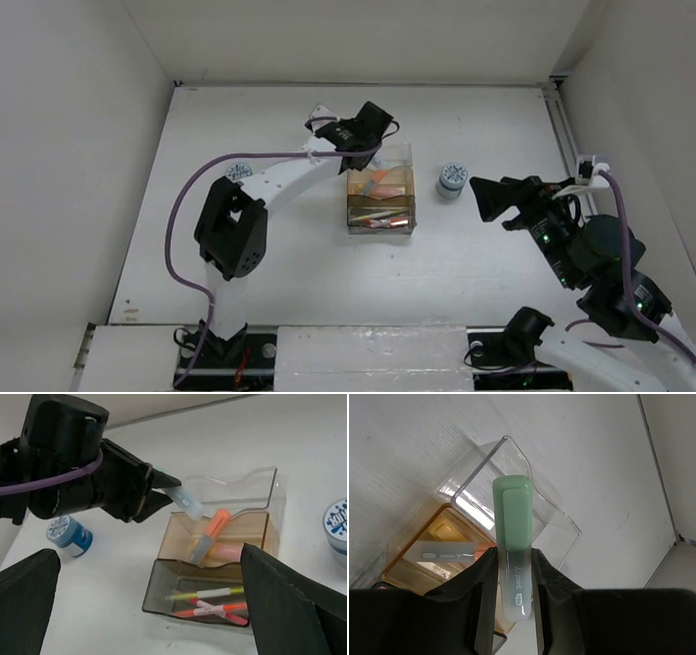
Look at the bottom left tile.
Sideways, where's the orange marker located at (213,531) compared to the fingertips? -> 82 mm to the right
